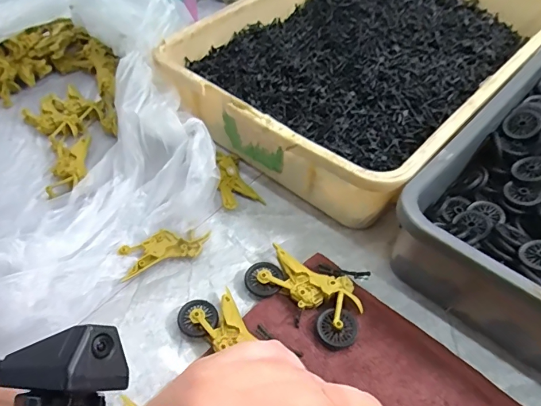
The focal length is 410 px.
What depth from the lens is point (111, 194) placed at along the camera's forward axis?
47.2 cm

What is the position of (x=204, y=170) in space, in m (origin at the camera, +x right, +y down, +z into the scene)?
(-0.071, -0.034, 0.433)

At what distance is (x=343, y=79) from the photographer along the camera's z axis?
0.58 metres

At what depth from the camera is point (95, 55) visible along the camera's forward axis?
0.61m

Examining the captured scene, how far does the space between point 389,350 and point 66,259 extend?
1.061 ft

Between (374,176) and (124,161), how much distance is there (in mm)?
292

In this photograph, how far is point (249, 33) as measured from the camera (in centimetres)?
62.6

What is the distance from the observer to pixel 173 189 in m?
0.47

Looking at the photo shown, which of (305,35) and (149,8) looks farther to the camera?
(305,35)

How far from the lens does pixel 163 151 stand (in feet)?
1.61

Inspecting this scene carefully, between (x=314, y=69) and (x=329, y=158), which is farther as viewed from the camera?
(x=314, y=69)

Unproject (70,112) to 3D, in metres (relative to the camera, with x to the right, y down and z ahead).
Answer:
(-0.279, -0.125, 0.554)

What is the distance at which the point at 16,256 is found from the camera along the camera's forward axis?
368 mm

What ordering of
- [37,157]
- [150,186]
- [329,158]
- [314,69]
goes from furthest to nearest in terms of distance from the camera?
[314,69]
[37,157]
[150,186]
[329,158]

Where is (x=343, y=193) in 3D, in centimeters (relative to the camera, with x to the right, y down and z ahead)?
(7.4, -0.8, 44.5)

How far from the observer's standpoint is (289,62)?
574 millimetres

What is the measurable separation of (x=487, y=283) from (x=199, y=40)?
17.85 inches

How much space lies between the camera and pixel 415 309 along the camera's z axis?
420mm

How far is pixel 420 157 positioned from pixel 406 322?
6.32 inches

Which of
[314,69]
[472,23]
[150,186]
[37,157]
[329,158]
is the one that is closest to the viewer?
[329,158]

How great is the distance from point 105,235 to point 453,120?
391 mm

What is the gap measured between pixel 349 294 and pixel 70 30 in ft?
1.94

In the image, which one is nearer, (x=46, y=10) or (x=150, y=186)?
(x=150, y=186)
